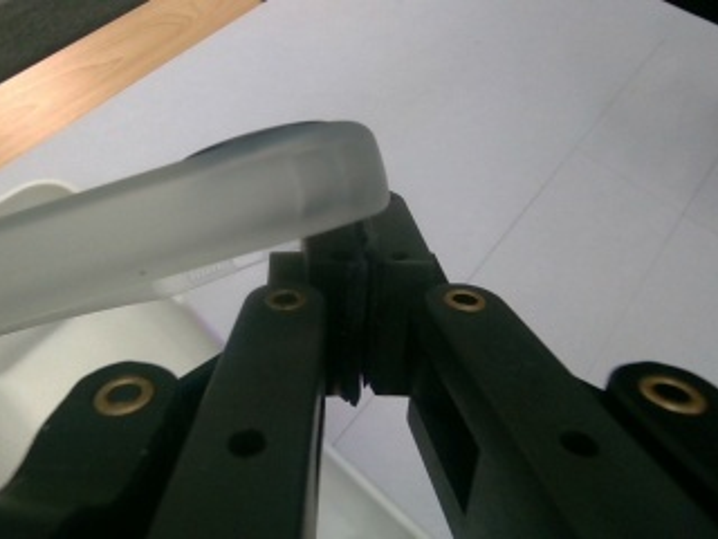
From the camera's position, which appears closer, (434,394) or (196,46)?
(434,394)

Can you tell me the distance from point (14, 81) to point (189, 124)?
0.555 ft

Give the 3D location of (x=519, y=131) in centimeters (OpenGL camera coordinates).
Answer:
(12.9, 11.2, -40.7)

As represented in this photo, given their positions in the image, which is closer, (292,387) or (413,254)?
(292,387)

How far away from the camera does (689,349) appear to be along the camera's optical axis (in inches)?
13.22

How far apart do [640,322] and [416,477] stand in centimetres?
18.7

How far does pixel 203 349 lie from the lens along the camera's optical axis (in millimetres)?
275

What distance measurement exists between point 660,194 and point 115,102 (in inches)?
16.92

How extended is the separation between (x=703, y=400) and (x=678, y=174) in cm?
41.1

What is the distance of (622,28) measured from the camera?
0.490 meters

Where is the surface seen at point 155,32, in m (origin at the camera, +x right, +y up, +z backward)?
(-0.189, 0.221, -0.436)

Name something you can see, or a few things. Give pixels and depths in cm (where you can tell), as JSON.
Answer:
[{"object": "strip", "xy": [95, 252]}, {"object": "bin", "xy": [41, 371], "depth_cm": 26.3}]

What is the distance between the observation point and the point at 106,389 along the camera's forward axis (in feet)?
0.201

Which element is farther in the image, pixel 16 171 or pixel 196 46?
pixel 196 46

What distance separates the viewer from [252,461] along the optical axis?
0.170 feet

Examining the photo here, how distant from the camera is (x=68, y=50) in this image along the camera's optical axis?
0.410 meters

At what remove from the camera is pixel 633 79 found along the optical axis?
45.7 cm

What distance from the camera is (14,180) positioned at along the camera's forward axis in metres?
0.321
